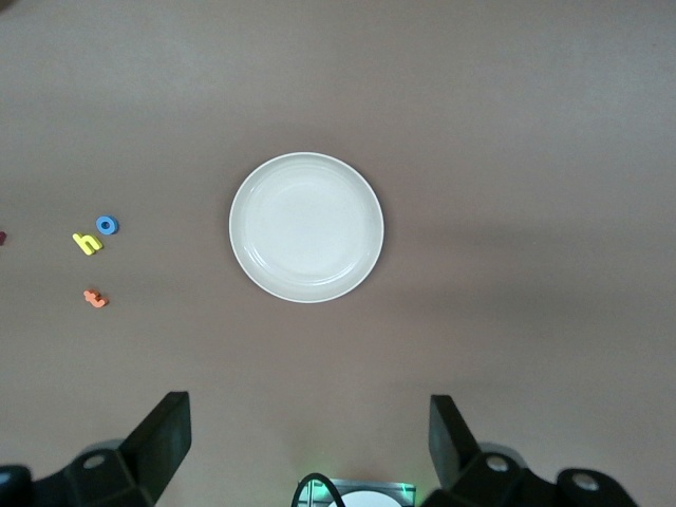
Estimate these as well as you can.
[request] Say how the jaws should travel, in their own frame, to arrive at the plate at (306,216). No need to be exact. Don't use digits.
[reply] Three centimetres to the left, seven centimetres up, thirty-nine centimetres forward
